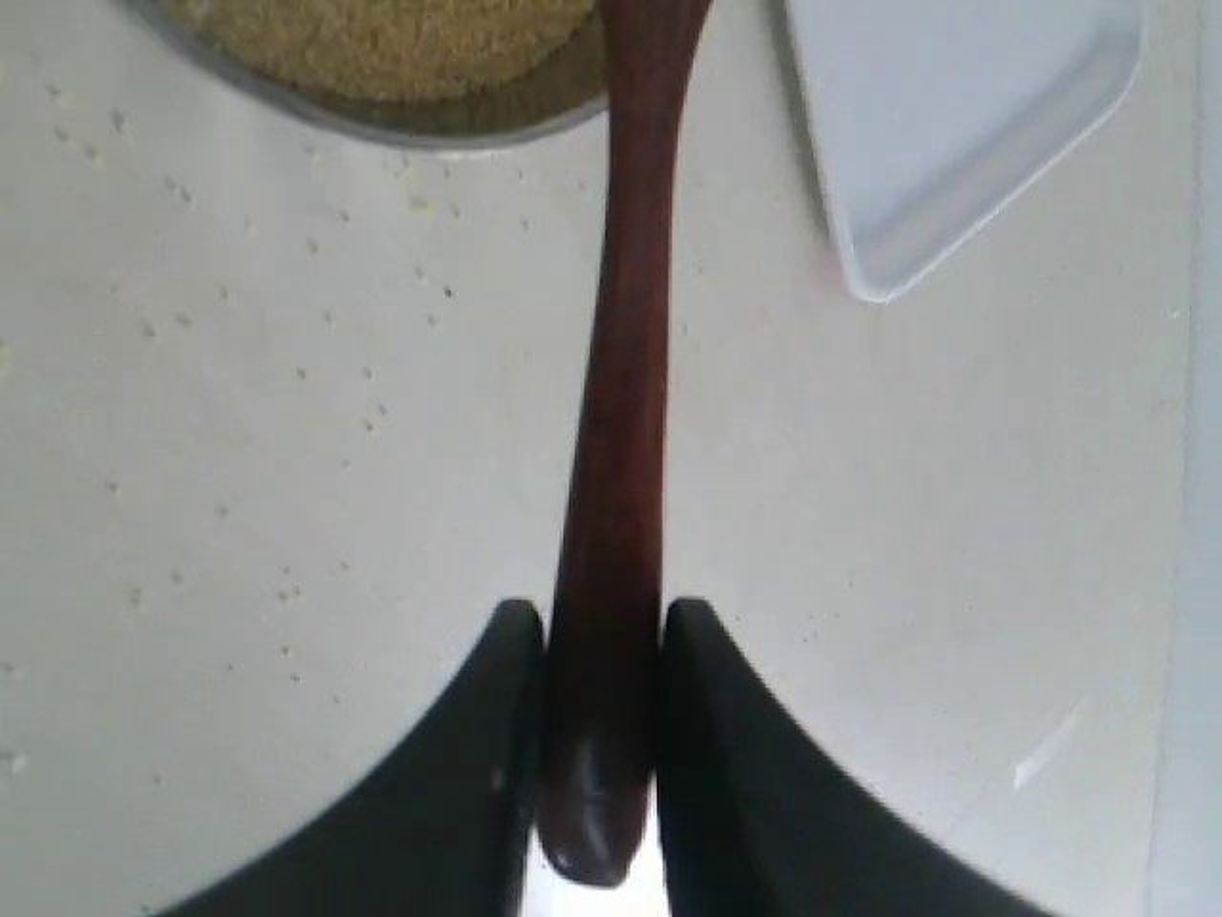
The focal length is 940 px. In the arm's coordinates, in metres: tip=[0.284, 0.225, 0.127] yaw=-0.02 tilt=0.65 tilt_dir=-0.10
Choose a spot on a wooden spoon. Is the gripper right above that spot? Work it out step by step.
Wooden spoon: pixel (608, 581)
Going straight down, the gripper lands at: (237, 359)
Gap right in the picture ~ -0.004 m
Gap up in the picture ~ 0.018 m (measured parallel to the ground, though from here the point appears below the landing spot)
Picture right, in the arm's axes = (cos(yaw), sin(yaw)) = (cos(-0.02), sin(-0.02)) = (1.000, -0.020)
Picture up, in the arm's axes = (-sin(yaw), cos(yaw)) = (0.020, 1.000)
Move = gap right * picture right + gap up * picture up = -0.004 * (1.000, -0.020) + 0.018 * (0.020, 1.000) = (-0.004, 0.018) m
Target = tip + move = (0.284, 0.225) + (-0.004, 0.018) = (0.280, 0.243) m
Length of the move = sqrt((-0.004)**2 + 0.018**2) = 0.018 m
Lined up (within 0.02 m)? 0.018 < 0.02, so yes
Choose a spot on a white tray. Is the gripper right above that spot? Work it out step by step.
White tray: pixel (944, 104)
Going straight down, the gripper lands at: (237, 359)
Gap right in the picture ~ 0.262 m
Gap up in the picture ~ 0.049 m
Picture right, in the arm's axes = (cos(yaw), sin(yaw)) = (cos(-0.02), sin(-0.02)) = (1.000, -0.020)
Picture up, in the arm's axes = (-sin(yaw), cos(yaw)) = (0.020, 1.000)
Move = gap right * picture right + gap up * picture up = 0.262 * (1.000, -0.020) + 0.049 * (0.020, 1.000) = (0.263, 0.044) m
Target = tip + move = (0.284, 0.225) + (0.263, 0.044) = (0.547, 0.269) m
Length of the move = sqrt(0.263**2 + 0.044**2) = 0.267 m
Lined up (within 0.02 m)? 0.267 >= 0.02, so no
